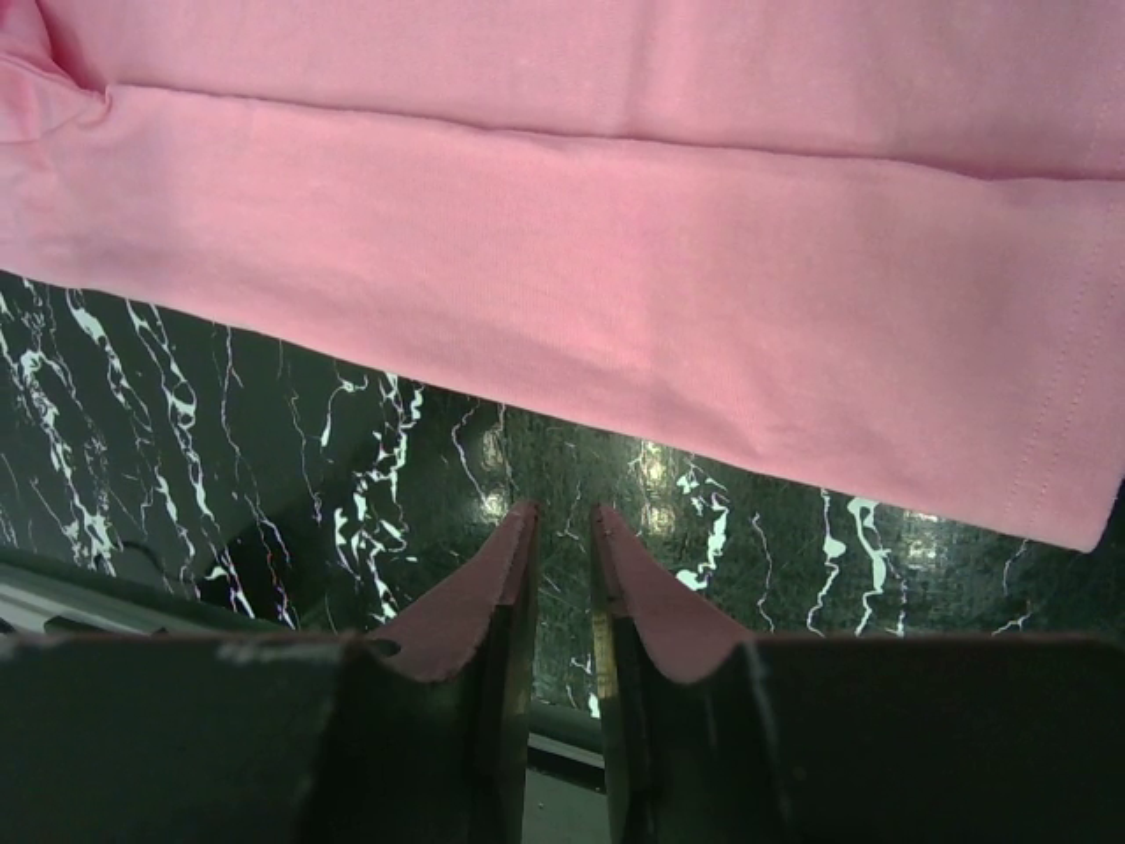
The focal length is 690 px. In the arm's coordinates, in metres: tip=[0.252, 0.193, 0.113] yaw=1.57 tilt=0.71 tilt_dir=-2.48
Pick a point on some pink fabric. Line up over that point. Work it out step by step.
Pink fabric: at (795, 238)
Spot straight below the gripper: (702, 403)
Offset right in the picture ≈ 0.025 m
Offset up in the picture ≈ 0.054 m
Picture right, in the arm's axes = (cos(yaw), sin(yaw)) = (cos(1.57), sin(1.57)) = (0.001, 1.000)
Picture up, in the arm's axes = (-sin(yaw), cos(yaw)) = (-1.000, 0.001)
Move = offset right * picture right + offset up * picture up = 0.025 * (0.001, 1.000) + 0.054 * (-1.000, 0.001) = (-0.054, 0.025) m
New position = tip + move = (0.252, 0.193) + (-0.054, 0.025) = (0.198, 0.218) m
Length of the move = sqrt((-0.054)^2 + 0.025^2) = 0.060 m
Already lined up (within 0.02 m)? 0.060 >= 0.02, so no
